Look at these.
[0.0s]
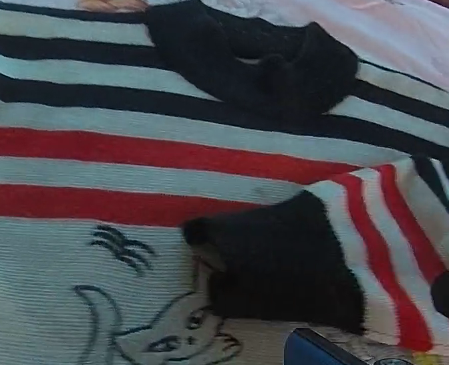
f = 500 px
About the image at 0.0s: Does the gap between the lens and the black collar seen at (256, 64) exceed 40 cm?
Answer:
No.
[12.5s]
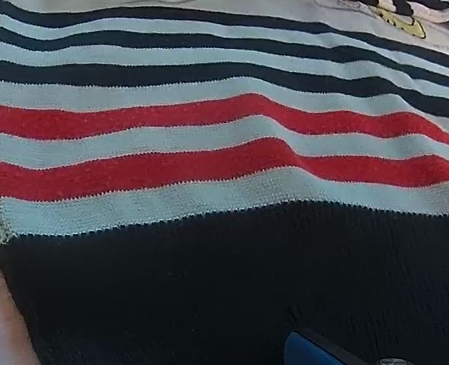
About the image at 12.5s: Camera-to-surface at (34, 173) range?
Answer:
17.6 cm.
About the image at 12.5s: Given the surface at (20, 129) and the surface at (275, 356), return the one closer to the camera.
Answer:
The surface at (275, 356).
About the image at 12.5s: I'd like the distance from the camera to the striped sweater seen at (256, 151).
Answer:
21.0 cm.
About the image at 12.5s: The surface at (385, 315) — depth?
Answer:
17.2 cm.
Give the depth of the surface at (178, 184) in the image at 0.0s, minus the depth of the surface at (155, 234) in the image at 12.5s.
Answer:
8.4 cm.
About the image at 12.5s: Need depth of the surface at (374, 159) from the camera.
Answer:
23.6 cm.
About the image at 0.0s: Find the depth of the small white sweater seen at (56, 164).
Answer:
23.8 cm.
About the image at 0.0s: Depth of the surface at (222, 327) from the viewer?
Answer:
21.5 cm.
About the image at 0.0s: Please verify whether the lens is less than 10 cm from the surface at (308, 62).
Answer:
No.
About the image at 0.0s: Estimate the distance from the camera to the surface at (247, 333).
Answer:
21.7 cm.
